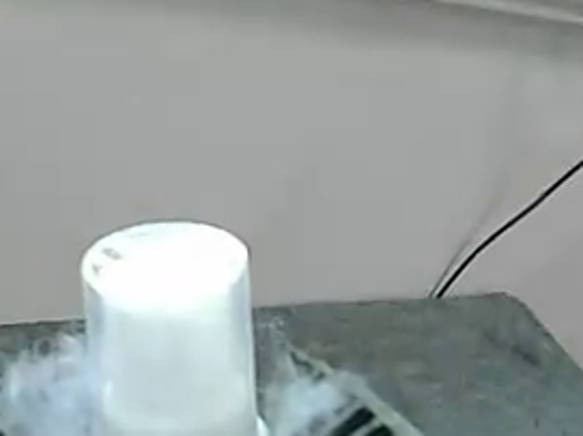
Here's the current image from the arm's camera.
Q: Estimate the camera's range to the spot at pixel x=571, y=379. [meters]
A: It's about 0.724 m away.
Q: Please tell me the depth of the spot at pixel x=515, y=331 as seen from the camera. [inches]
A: 29.7 in or so.
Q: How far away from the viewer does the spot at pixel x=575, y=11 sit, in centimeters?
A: About 62.2 cm.
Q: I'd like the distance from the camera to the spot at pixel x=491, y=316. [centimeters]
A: Depth: 75.9 cm.
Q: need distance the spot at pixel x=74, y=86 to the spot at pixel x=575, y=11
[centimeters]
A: They're about 31.8 cm apart.
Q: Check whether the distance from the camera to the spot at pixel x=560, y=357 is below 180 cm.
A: yes
